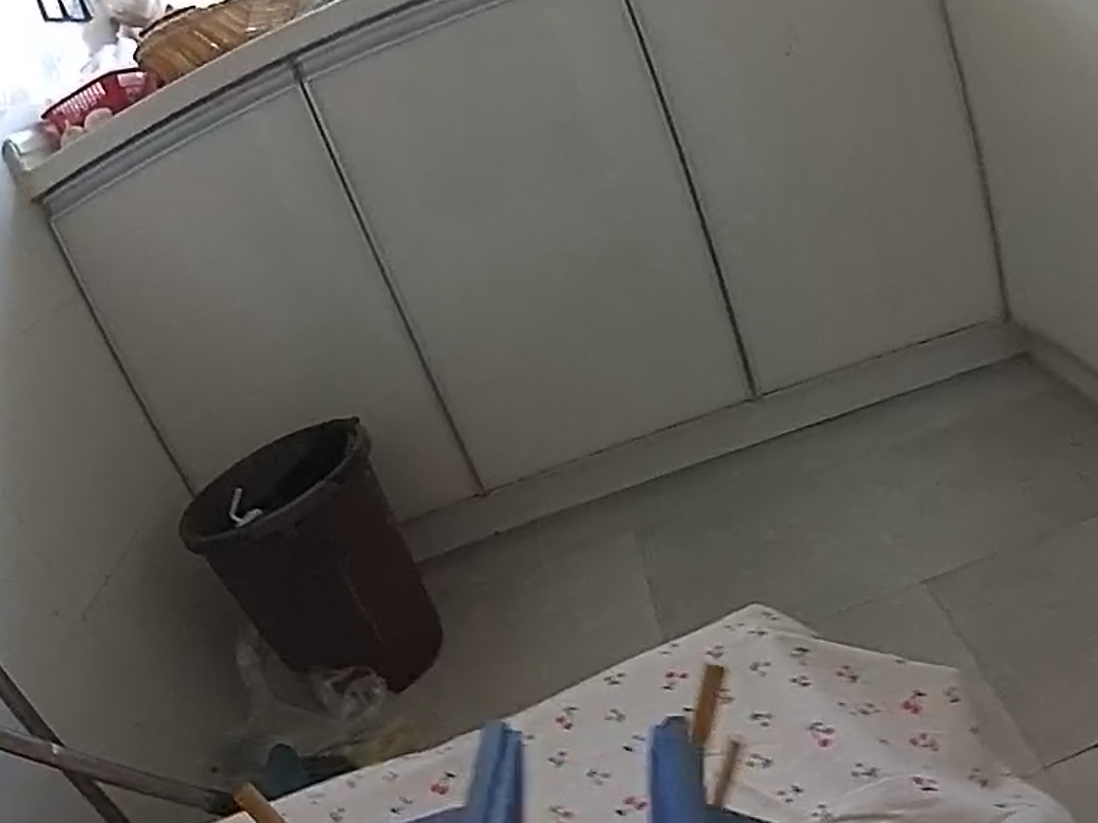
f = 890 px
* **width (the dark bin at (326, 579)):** 0.216 m
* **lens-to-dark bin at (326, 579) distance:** 0.995 m
